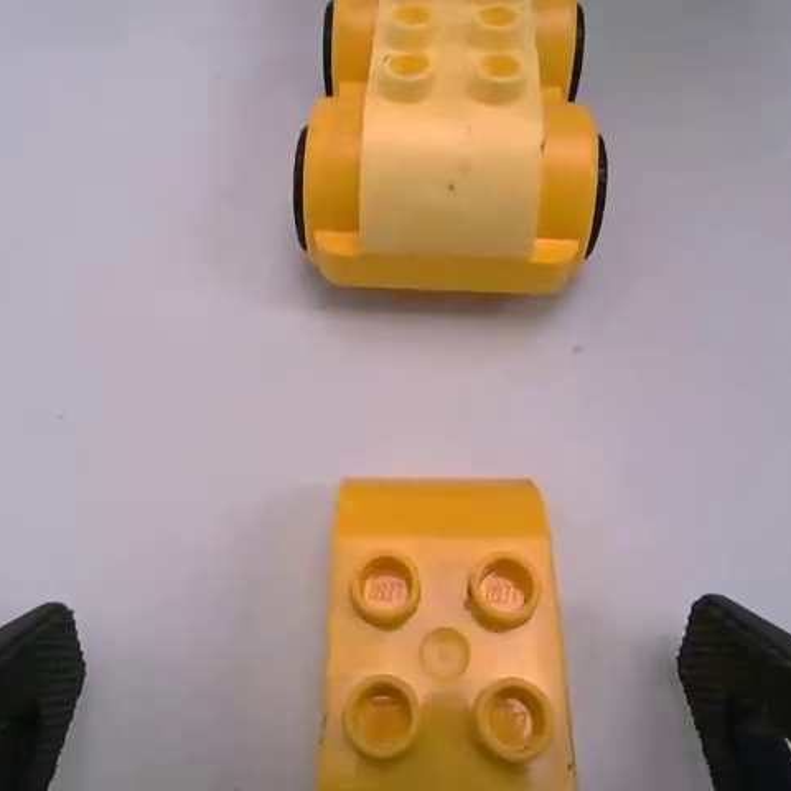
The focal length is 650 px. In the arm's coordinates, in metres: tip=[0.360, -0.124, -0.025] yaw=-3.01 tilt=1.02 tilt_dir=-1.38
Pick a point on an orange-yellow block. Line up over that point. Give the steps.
Orange-yellow block: at (447, 658)
Where the gripper would land: (383, 635)
Error right in the picture ≈ 0.009 m
Error up in the picture ≈ -0.005 m
Picture right, in the arm's axes = (cos(yaw), sin(yaw)) = (cos(-3.01), sin(-3.01)) = (-0.991, -0.131)
Picture up, in the arm's axes = (-sin(yaw), cos(yaw)) = (0.131, -0.991)
Move = error right * picture right + error up * picture up = 0.009 * (-0.991, -0.131) + (-0.005) * (0.131, -0.991) = (-0.010, 0.004) m
New position = tip + move = (0.360, -0.124) + (-0.010, 0.004) = (0.350, -0.120) m
Distance to move = sqrt((-0.010)^2 + 0.004^2) = 0.011 m
Lined up before moving (within 0.02 m)? 0.011 < 0.02, so yes
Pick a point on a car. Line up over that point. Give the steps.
Car: at (449, 183)
Where the gripper would land: (383, 635)
Error right in the picture ≈ 0.015 m
Error up in the picture ≈ 0.072 m
Picture right, in the arm's axes = (cos(yaw), sin(yaw)) = (cos(-3.01), sin(-3.01)) = (-0.991, -0.131)
Picture up, in the arm's axes = (-sin(yaw), cos(yaw)) = (0.131, -0.991)
Move = error right * picture right + error up * picture up = 0.015 * (-0.991, -0.131) + 0.072 * (0.131, -0.991) = (-0.005, -0.073) m
New position = tip + move = (0.360, -0.124) + (-0.005, -0.073) = (0.355, -0.197) m
Distance to move = sqrt((-0.005)^2 + (-0.073)^2) = 0.073 m
Lined up before moving (within 0.02 m)? 0.073 >= 0.02, so no
